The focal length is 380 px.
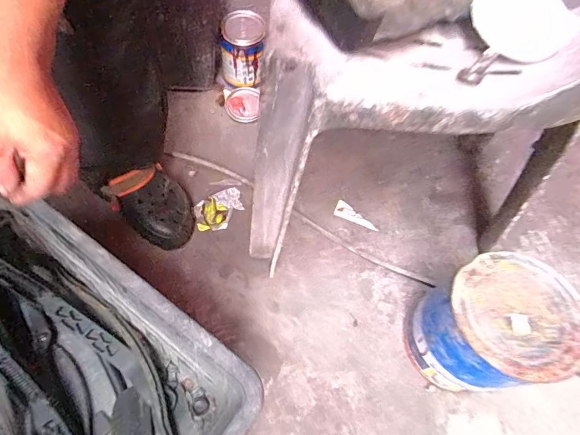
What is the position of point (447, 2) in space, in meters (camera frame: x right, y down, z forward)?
(0.193, -0.266, 0.488)

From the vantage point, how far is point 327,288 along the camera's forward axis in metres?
0.72

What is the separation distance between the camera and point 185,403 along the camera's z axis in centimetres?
54.1

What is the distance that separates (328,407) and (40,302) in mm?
474

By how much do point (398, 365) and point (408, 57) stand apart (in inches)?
19.47

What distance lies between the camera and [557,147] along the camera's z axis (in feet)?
1.70

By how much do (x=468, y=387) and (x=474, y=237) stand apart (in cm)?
32.3

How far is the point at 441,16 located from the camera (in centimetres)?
48.1

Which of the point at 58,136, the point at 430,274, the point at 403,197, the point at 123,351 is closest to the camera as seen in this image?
the point at 58,136

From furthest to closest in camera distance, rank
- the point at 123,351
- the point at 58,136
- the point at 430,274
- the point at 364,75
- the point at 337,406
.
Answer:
the point at 430,274 > the point at 337,406 > the point at 123,351 > the point at 364,75 > the point at 58,136

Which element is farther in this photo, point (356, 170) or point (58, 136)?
point (356, 170)

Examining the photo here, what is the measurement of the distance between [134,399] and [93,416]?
0.06 meters

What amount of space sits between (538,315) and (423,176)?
0.42 m

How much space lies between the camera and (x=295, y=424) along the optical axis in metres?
0.60

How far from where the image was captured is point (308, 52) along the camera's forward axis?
0.40 meters

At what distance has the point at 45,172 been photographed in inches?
13.01

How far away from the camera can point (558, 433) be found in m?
0.65

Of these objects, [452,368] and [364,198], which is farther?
[364,198]

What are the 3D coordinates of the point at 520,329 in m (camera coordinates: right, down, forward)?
(0.297, 0.146, 0.520)

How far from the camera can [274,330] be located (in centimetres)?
65.6

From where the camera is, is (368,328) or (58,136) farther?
(368,328)

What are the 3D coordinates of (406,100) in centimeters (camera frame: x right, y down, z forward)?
(11.2, -11.4, 38.0)

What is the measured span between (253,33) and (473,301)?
2.223 ft
